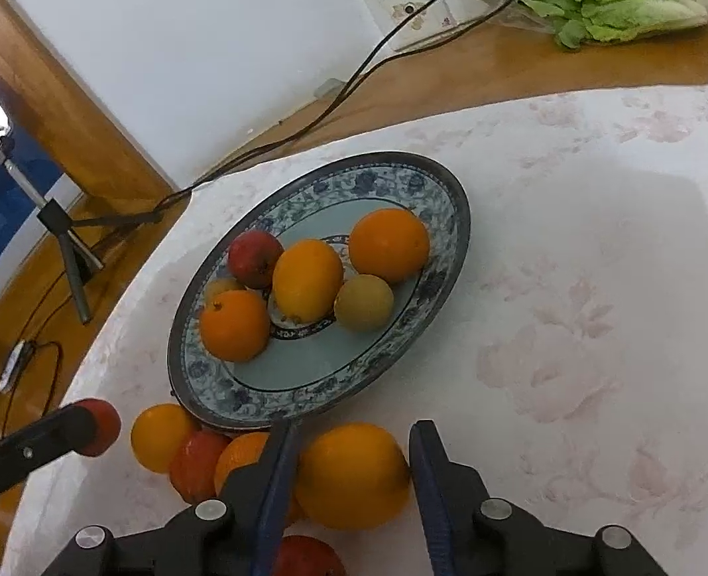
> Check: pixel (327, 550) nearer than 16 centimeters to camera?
yes
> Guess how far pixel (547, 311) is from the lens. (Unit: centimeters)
about 13.9 centimeters
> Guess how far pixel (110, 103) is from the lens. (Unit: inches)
about 15.9 inches
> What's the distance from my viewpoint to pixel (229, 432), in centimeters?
about 15.4 centimeters
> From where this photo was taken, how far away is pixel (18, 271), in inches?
about 20.1 inches
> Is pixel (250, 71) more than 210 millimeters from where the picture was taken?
yes
